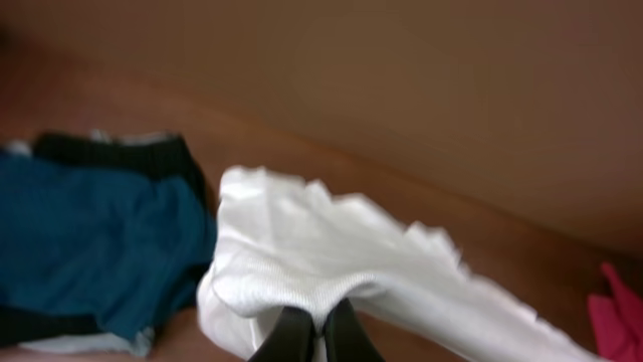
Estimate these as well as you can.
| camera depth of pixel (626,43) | 40 cm. |
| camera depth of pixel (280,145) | 66 cm. |
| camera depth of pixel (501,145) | 59 cm. |
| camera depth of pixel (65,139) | 45 cm. |
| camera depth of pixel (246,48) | 52 cm. |
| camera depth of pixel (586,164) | 59 cm. |
